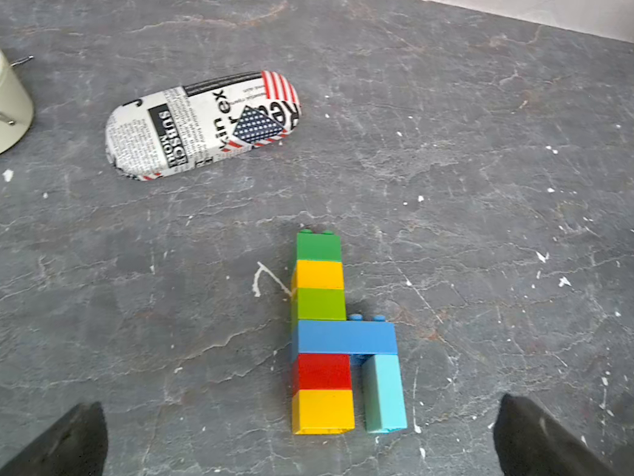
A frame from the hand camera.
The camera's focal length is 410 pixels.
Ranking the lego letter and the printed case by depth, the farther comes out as the printed case.
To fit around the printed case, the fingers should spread 6.1 centimeters.
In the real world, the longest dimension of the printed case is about 15.9 centimeters.
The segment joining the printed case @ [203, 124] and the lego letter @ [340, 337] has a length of 18.0 centimeters.
